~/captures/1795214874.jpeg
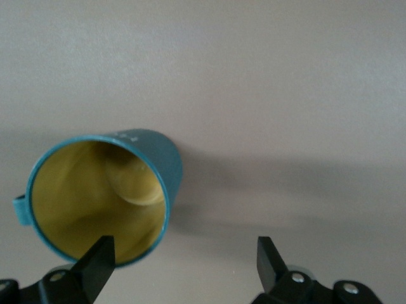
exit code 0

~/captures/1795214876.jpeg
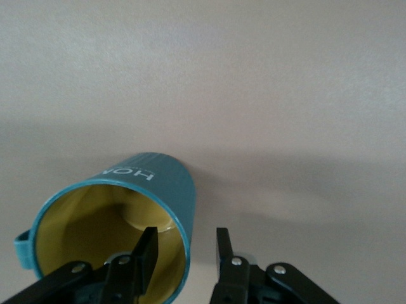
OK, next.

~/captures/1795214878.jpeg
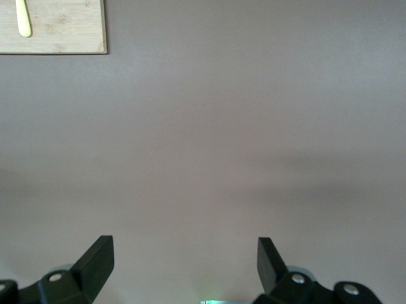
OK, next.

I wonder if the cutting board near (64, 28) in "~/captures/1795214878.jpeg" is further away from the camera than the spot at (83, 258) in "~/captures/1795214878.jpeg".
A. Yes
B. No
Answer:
A
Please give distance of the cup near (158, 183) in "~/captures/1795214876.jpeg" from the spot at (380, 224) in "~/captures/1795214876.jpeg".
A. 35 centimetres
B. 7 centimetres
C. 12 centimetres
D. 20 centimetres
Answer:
D
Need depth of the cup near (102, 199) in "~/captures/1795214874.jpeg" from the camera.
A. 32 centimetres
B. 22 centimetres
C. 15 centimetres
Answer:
B
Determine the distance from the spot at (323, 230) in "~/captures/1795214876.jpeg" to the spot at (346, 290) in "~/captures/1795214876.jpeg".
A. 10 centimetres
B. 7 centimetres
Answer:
B
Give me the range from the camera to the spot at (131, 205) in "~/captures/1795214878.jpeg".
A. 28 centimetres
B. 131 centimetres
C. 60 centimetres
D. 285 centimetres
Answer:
C
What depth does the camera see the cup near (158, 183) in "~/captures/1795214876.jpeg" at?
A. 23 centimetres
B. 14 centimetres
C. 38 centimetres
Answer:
B
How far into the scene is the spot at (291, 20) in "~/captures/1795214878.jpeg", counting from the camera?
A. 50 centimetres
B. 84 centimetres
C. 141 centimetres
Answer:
A
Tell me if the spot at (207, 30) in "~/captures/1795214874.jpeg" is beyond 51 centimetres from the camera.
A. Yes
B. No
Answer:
B
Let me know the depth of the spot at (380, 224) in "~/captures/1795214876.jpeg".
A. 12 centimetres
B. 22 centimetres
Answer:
B
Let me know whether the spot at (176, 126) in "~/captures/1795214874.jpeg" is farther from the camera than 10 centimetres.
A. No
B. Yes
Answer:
B
